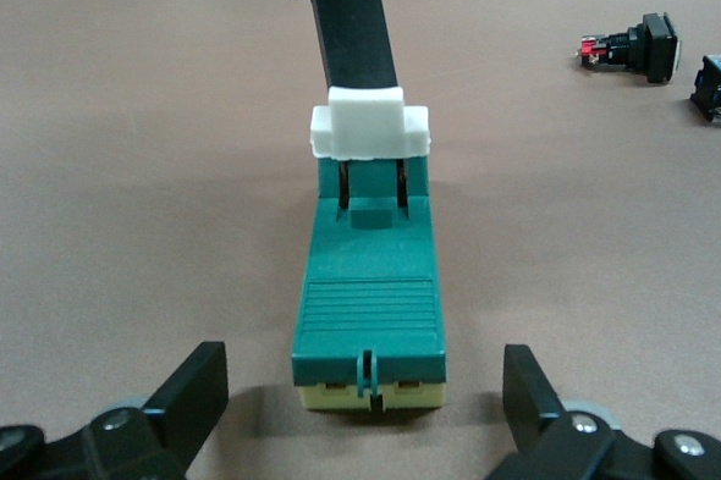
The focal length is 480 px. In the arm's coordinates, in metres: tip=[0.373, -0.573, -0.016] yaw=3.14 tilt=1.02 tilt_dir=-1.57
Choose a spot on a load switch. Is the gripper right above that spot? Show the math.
Load switch: pixel (365, 303)
Spot straight below the gripper: (365, 371)
Offset right in the image ≈ 0.002 m
Offset up in the image ≈ -0.001 m
Image right, in the arm's axes = (cos(yaw), sin(yaw)) = (cos(3.14), sin(3.14)) = (-1.000, 0.002)
Image up, in the arm's axes = (-sin(yaw), cos(yaw)) = (-0.002, -1.000)
Move = offset right × image right + offset up × image up = 0.002 × (-1.000, 0.002) + (-0.001) × (-0.002, -1.000) = (-0.002, 0.001) m
New position = tip + move = (0.373, -0.573) + (-0.002, 0.001) = (0.371, -0.572) m
Length of the move = √((-0.002)² + 0.001²) = 0.002 m
Lined up (within 0.02 m)? 0.002 < 0.02, so yes
